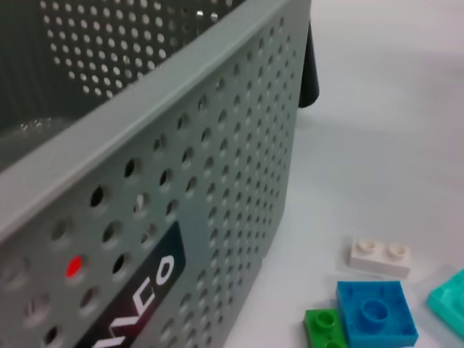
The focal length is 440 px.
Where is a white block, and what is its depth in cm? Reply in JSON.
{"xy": [374, 257], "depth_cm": 24.3}
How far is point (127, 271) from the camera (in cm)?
10.4
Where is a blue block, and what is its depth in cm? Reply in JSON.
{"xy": [378, 320], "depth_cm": 21.1}
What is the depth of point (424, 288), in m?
0.24
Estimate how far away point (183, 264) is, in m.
0.13
